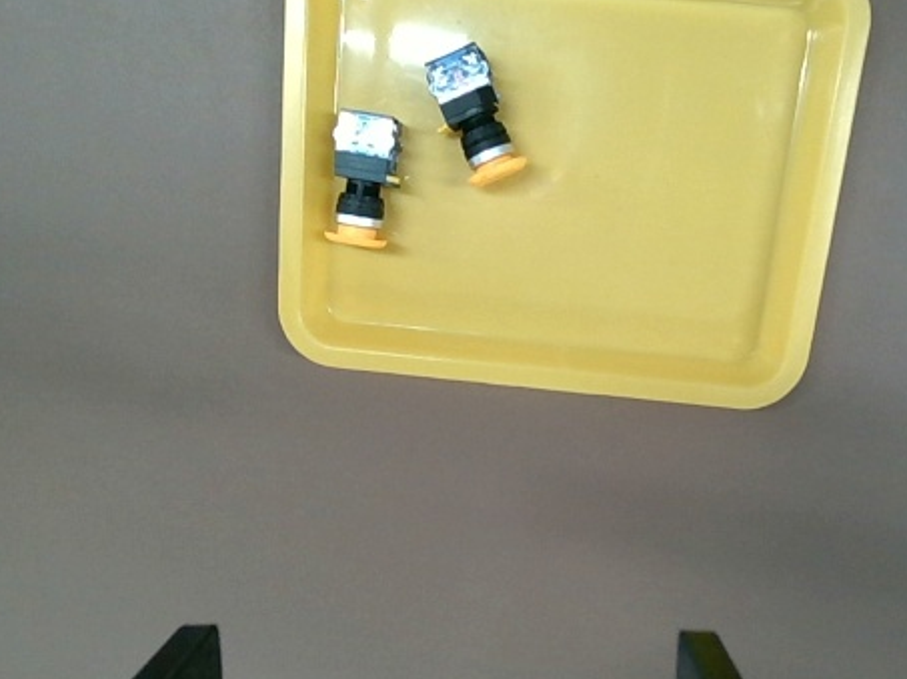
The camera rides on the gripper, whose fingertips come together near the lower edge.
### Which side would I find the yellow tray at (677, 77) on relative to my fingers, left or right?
Right.

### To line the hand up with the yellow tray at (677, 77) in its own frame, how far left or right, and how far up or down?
Right 11.7 centimetres, then up 19.8 centimetres.

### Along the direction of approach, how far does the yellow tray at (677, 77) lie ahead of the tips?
Approx. 32.7 centimetres.

